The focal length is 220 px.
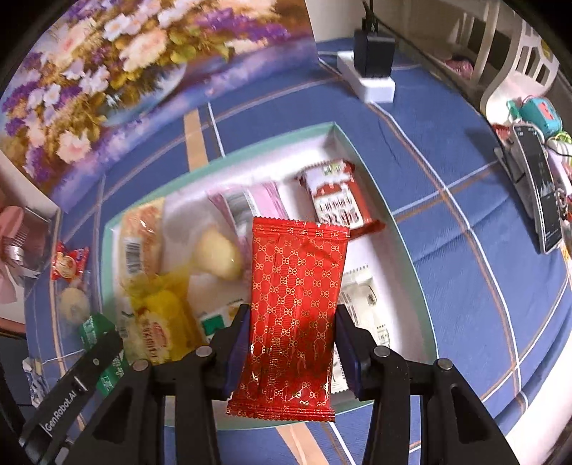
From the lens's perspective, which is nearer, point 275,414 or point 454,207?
point 275,414

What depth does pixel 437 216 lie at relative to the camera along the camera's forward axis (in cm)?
17.2

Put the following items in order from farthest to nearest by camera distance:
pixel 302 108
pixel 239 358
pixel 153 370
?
pixel 302 108
pixel 239 358
pixel 153 370

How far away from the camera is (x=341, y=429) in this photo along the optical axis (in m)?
0.137

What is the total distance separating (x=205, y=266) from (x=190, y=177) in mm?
100

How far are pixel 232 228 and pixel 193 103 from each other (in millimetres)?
264

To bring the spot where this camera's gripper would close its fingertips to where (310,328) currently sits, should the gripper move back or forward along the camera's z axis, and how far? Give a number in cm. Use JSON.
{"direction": "back", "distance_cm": 2.4}

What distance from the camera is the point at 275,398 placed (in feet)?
0.304

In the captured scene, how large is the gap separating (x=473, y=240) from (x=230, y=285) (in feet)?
0.774

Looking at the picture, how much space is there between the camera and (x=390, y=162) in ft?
0.636

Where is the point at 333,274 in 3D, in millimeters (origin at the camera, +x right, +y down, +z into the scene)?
(23, 11, 110)

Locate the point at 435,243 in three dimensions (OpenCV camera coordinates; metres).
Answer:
(0.132, -0.007, 0.166)

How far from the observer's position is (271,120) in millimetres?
234

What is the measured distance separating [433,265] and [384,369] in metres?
0.137

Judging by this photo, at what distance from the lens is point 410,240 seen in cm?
17.1

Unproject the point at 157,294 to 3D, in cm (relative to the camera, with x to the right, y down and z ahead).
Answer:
(-10.4, 3.4, 14.8)

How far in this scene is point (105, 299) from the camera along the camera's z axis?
0.180 m

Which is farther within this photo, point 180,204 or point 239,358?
point 180,204

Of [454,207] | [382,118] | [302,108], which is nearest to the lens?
[454,207]

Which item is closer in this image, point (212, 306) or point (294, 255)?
point (294, 255)

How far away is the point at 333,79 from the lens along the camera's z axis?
24.6 cm

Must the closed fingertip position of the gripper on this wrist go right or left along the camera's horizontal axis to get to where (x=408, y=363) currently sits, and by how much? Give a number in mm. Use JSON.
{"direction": "right", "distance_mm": 45}

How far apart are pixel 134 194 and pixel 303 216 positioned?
0.241 metres

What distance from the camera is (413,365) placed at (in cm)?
6.7

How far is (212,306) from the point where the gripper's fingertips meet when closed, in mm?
86

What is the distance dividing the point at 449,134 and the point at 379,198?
174 millimetres

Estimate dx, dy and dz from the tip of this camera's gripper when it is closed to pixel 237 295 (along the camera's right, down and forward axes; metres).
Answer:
(-0.044, 0.001, 0.049)
